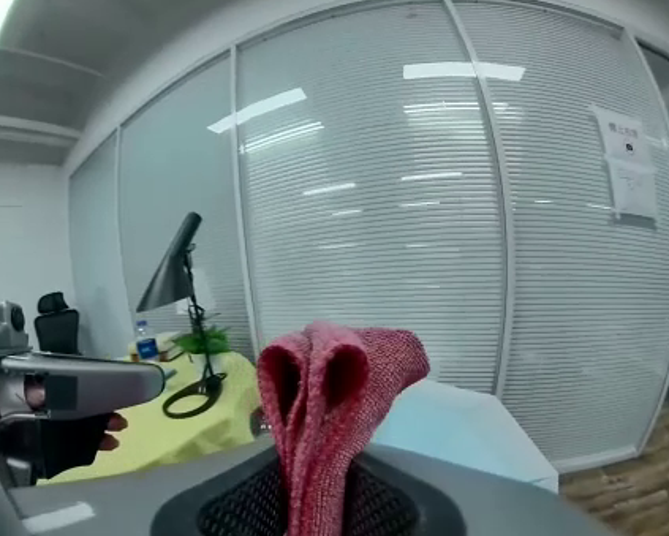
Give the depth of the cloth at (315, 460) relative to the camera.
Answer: Roughly 0.062 m
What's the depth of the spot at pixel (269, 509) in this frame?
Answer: Roughly 0.057 m
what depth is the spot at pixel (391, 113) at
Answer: Roughly 0.946 m
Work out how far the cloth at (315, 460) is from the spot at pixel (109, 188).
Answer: Roughly 2.259 m
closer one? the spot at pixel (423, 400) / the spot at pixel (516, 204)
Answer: The spot at pixel (423, 400)
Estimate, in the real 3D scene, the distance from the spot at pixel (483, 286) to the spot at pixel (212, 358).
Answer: Roughly 1.041 m
